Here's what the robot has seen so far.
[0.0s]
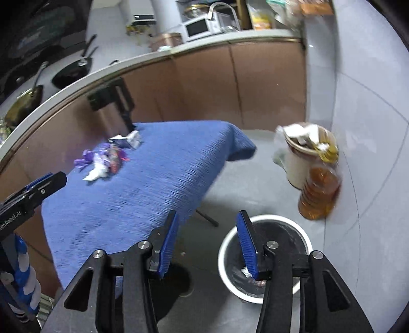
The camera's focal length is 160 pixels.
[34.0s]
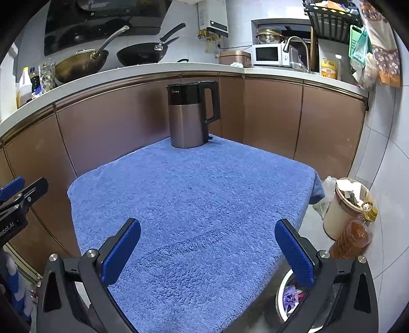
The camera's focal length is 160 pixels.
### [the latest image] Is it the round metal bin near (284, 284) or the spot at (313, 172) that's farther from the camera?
spot at (313, 172)

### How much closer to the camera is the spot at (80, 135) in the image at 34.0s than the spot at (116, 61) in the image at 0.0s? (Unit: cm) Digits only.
43.0

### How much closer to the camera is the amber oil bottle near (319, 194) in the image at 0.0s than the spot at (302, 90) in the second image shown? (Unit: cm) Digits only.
27.9

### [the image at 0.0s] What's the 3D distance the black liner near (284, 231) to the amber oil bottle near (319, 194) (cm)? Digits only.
24.9

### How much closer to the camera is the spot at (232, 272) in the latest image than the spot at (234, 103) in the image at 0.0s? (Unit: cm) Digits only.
82.2

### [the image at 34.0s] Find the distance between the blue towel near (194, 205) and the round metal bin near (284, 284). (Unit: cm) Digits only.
32.9

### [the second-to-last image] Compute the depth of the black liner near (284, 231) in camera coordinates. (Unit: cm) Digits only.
39.3

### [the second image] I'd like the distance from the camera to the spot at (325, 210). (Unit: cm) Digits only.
74.6

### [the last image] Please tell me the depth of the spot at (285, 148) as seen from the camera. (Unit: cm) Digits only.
105.3

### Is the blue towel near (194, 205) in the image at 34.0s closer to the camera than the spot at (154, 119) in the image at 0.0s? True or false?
true

